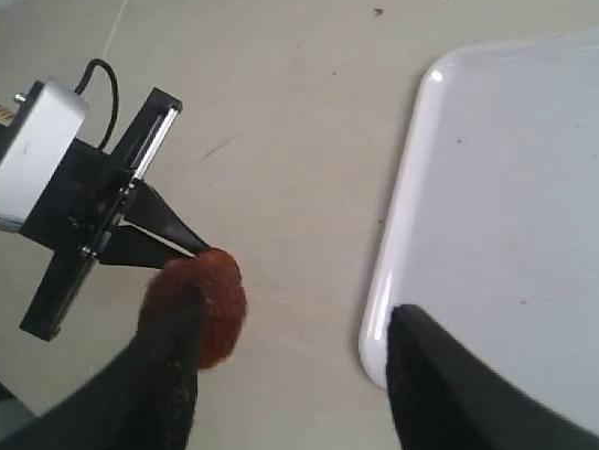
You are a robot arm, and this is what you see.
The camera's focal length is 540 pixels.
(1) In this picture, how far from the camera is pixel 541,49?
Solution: Somewhere near 39.4 cm.
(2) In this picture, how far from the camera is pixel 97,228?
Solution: Somewhere near 30.4 cm.
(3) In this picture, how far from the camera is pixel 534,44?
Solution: Somewhere near 39.6 cm.
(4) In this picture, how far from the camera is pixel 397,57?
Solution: Somewhere near 47.7 cm.
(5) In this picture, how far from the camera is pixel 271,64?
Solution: Somewhere near 58.7 cm.
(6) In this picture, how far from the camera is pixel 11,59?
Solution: Somewhere near 114.7 cm.
